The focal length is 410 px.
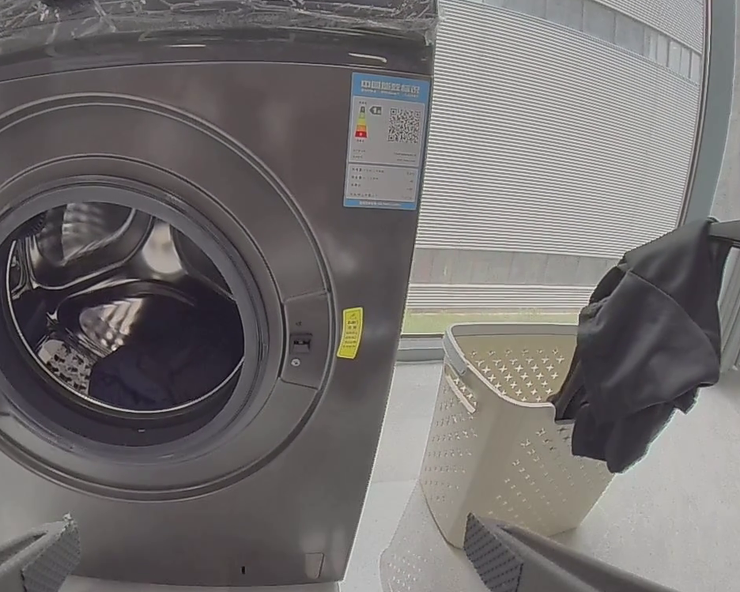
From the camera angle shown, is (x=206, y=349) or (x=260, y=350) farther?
(x=206, y=349)

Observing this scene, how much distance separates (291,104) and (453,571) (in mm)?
762

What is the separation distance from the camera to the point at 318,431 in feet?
1.457

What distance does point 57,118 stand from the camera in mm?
259

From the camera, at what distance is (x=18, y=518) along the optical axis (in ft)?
1.301

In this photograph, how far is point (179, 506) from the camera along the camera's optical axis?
44.4 cm

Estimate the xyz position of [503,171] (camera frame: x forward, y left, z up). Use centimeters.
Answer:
(127.4, -41.9, 37.9)

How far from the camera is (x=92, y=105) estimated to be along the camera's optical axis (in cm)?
26.4

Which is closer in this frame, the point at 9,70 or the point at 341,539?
the point at 9,70

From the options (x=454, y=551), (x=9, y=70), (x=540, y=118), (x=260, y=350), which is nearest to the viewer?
(x=9, y=70)

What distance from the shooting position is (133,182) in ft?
0.987

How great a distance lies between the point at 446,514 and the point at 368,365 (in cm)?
46.5

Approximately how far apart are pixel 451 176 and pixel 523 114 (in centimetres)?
31.0

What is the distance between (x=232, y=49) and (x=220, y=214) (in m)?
0.136

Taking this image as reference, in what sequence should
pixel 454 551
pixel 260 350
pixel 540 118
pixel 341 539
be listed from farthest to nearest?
1. pixel 540 118
2. pixel 454 551
3. pixel 341 539
4. pixel 260 350

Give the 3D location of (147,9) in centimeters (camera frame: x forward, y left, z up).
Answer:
(24.1, 15.1, 21.9)

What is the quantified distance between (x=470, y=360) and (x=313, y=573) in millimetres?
479

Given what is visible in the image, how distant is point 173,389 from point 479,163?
1.078 meters

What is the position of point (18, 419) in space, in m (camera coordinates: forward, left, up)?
(0.352, 0.398, -0.144)

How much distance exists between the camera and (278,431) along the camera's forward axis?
436mm

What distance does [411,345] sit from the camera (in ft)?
4.365

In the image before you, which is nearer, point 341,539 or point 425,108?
point 425,108

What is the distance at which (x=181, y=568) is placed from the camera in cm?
49.8
